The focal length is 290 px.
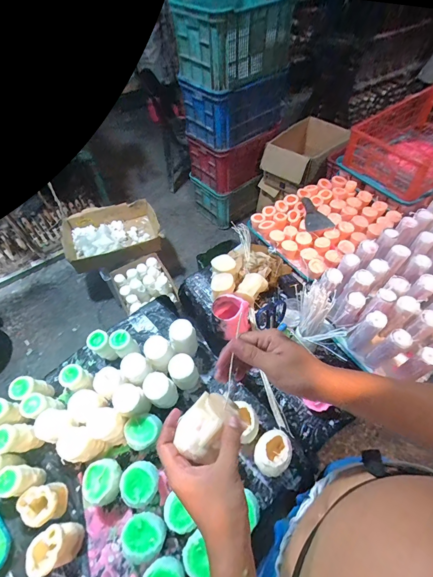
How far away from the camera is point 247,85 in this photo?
1.35 m

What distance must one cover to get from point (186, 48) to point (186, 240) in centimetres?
96.1

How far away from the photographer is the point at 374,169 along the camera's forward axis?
1.07 m

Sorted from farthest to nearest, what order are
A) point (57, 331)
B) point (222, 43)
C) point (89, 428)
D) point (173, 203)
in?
point (173, 203) > point (57, 331) > point (222, 43) > point (89, 428)

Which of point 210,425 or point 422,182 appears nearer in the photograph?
point 210,425

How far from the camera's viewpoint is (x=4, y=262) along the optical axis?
178.4 cm

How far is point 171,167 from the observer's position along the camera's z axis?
2.04 meters

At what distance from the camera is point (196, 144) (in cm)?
163.7

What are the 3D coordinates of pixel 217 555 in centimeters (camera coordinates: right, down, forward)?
(0.1, 25.9, 28.7)

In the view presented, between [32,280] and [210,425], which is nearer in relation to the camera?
[210,425]

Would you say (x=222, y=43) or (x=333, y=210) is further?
(x=222, y=43)

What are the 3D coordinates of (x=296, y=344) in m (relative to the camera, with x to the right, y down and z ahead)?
(0.099, 0.070, 0.366)

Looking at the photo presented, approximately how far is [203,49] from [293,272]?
40.89 inches

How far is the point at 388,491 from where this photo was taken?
12.71 inches

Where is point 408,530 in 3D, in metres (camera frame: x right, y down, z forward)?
(0.171, 0.215, 0.263)

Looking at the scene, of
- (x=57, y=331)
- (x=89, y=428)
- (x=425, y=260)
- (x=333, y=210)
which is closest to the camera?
(x=89, y=428)

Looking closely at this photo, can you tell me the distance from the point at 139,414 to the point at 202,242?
139.7 cm

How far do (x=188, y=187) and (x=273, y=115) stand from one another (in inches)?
28.29

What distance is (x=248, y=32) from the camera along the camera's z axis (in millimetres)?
1172

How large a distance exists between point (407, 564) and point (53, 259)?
6.795 ft

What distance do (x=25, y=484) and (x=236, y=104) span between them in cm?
156.1

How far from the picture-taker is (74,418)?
63.3 centimetres

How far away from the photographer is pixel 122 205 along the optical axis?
161.0 centimetres
